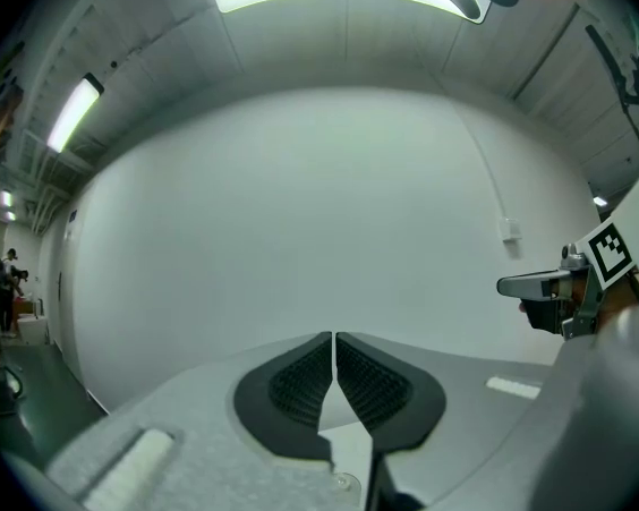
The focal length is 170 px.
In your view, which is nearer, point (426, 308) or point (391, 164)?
point (426, 308)

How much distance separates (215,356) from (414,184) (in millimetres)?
957

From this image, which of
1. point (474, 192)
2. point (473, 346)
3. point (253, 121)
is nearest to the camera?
point (473, 346)

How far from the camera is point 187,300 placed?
0.569m

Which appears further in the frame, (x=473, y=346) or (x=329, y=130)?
(x=329, y=130)

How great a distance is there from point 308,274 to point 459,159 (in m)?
0.804

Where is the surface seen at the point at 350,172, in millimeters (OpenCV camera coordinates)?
(112, -307, 585)

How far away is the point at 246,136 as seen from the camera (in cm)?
67.8

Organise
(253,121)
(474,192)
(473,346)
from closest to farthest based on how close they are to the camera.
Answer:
(473,346), (474,192), (253,121)

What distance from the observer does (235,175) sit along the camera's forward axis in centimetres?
64.1

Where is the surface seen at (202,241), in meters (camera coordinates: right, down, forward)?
(-0.456, -0.050, 0.603)

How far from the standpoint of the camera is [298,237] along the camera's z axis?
56.2 centimetres

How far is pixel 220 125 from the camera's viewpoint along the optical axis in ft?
2.375

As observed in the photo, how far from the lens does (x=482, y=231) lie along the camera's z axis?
48.6 centimetres

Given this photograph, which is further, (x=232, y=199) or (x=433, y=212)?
(x=232, y=199)

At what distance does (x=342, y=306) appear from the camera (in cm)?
50.7

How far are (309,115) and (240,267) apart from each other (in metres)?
0.737

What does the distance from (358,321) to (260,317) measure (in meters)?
0.313

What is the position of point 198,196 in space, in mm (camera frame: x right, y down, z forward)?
(-526, -250, 645)

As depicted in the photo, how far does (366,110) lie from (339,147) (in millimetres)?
292

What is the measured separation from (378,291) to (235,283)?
0.475m

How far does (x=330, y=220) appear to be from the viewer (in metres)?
0.561

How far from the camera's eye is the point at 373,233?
21.13 inches
